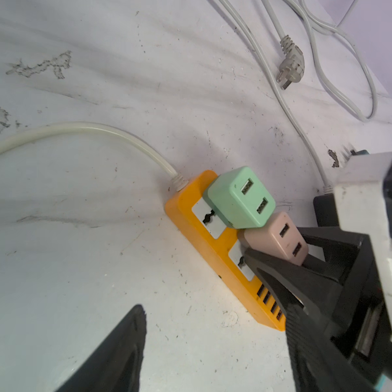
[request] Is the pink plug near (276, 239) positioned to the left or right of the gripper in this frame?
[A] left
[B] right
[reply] B
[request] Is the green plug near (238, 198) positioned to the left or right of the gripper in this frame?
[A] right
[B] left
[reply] A
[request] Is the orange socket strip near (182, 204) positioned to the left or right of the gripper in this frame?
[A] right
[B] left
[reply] B
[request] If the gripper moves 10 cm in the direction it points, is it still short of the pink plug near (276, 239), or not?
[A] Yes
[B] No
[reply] B
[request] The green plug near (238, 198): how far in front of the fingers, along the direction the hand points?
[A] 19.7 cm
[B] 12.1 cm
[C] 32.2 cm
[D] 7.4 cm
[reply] D
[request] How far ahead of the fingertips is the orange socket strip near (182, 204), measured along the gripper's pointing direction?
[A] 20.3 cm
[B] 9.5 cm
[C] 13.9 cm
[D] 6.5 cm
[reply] B
